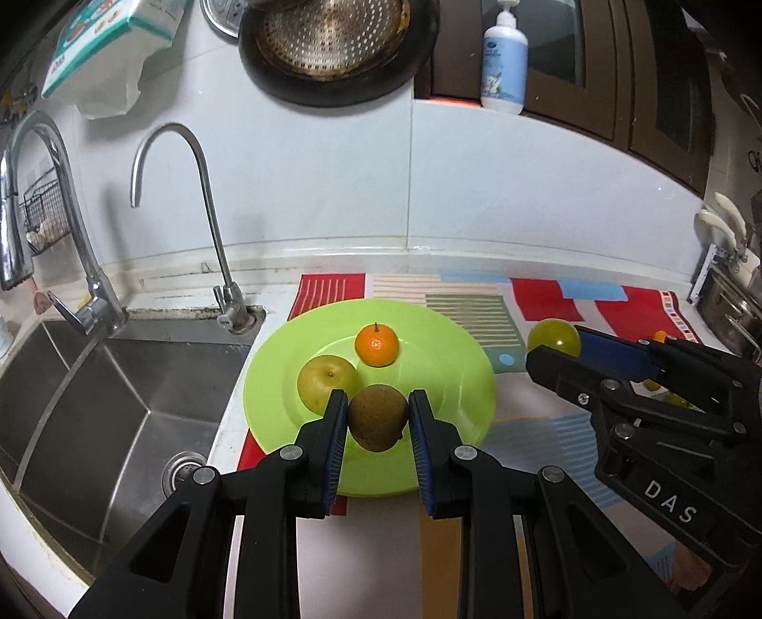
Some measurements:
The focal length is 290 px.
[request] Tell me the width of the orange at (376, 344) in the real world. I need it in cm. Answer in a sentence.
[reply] To grasp the orange at (376, 344), the gripper must open about 4.0 cm.
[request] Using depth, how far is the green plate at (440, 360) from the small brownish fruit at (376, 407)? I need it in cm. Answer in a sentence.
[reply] The actual distance between the green plate at (440, 360) and the small brownish fruit at (376, 407) is close to 17.8 cm.
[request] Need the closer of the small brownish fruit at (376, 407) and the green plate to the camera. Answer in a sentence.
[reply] Out of the small brownish fruit at (376, 407) and the green plate, closest to the camera is the small brownish fruit.
